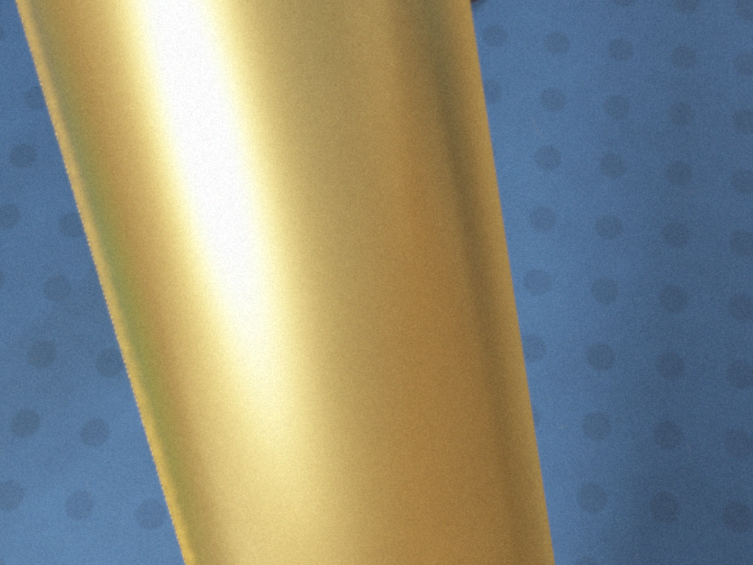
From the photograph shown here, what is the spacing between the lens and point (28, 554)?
441 mm

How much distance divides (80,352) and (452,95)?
1.280 ft

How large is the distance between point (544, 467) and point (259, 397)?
35.7 cm

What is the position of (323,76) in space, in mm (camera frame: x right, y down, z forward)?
(-6, -24, 105)

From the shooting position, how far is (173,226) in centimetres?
11.2

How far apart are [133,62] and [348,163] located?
0.089 feet

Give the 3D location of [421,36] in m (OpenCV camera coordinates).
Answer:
(0.005, -0.030, 0.111)

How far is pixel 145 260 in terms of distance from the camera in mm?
115

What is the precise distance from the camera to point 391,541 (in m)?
0.124

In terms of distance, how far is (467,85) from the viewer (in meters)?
0.121

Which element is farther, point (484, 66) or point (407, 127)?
point (484, 66)

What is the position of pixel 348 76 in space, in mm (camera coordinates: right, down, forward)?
(-3, -24, 106)

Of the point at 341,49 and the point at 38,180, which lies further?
the point at 38,180

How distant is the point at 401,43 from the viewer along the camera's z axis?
0.110 m

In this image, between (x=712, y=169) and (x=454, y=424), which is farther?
(x=712, y=169)

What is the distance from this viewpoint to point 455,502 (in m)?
0.127

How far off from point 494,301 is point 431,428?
0.066ft

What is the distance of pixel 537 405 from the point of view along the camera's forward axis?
461mm

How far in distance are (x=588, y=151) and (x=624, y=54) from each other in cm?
6.3

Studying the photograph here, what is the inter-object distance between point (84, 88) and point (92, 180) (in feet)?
0.041

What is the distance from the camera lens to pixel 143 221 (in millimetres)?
113
